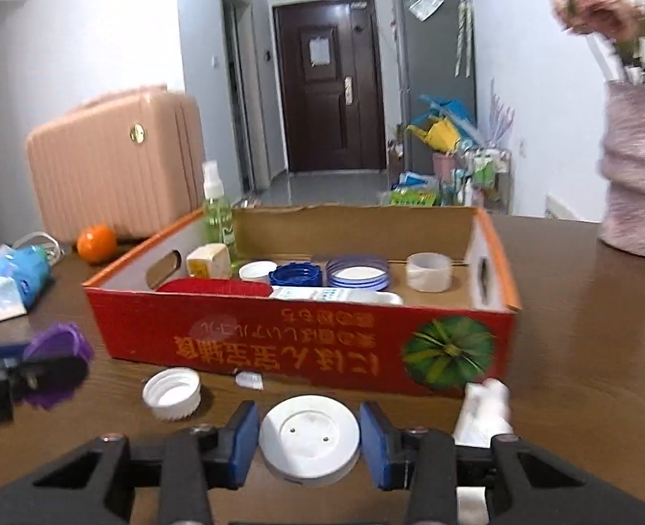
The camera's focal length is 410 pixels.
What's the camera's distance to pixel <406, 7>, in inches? That's 99.8in.
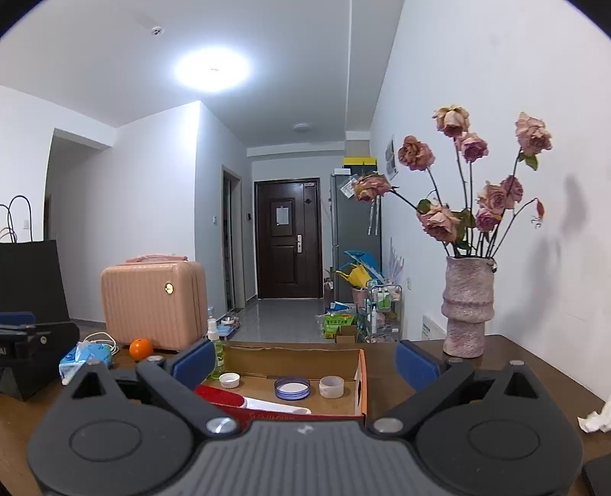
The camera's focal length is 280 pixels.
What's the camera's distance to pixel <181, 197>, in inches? That's 108.8in.
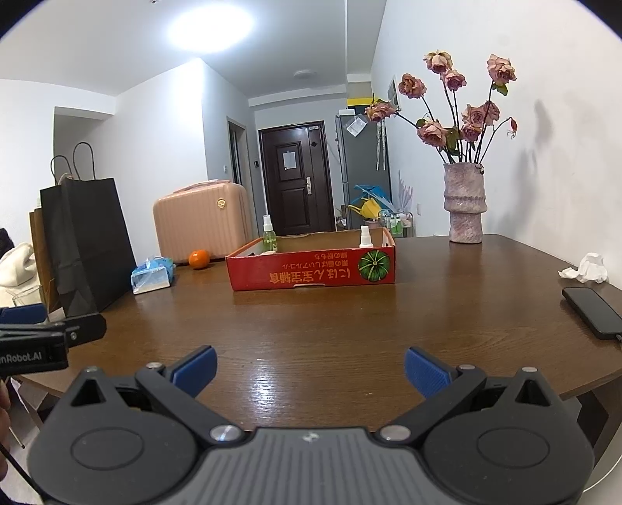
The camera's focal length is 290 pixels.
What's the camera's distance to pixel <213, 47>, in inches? That's 88.5in.
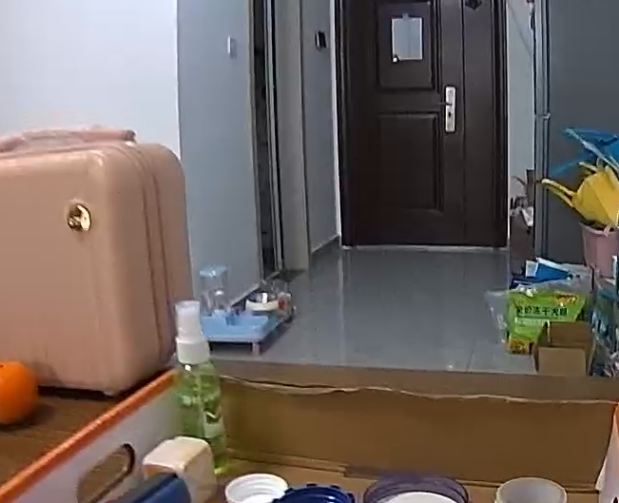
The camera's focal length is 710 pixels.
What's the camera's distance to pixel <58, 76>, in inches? That's 118.4in.
